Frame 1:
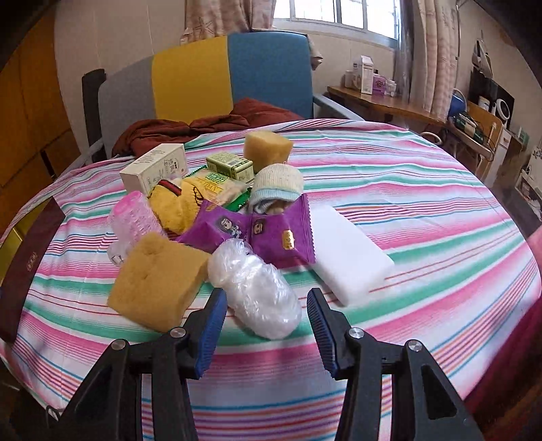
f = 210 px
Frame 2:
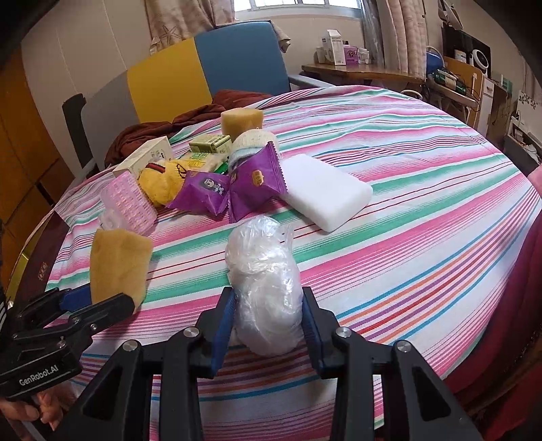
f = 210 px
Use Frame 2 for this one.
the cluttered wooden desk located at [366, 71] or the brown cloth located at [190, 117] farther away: The cluttered wooden desk.
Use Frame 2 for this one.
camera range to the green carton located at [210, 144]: 26.5 centimetres.
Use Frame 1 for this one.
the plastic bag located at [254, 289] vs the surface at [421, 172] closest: The plastic bag located at [254, 289].
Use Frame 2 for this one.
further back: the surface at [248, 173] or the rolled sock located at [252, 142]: The rolled sock located at [252, 142].
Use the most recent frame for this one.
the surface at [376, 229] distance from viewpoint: 15.1 centimetres.
